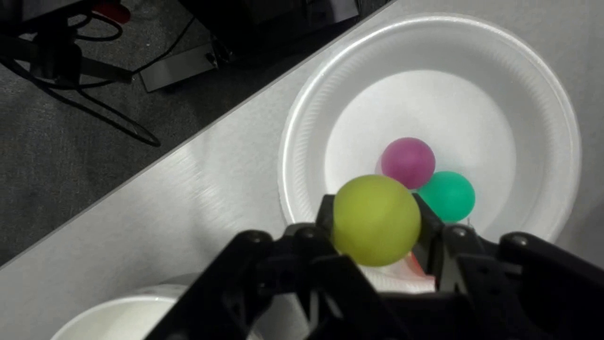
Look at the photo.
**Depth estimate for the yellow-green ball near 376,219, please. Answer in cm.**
The depth is 14.3 cm.

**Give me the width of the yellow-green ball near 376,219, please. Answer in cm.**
I'd put it at 3.8 cm.

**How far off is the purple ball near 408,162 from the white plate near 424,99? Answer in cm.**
About 6.1 cm, straight-line.

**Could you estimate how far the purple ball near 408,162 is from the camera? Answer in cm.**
The purple ball near 408,162 sits about 24.9 cm away.

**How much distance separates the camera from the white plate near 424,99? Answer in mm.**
Its depth is about 276 mm.

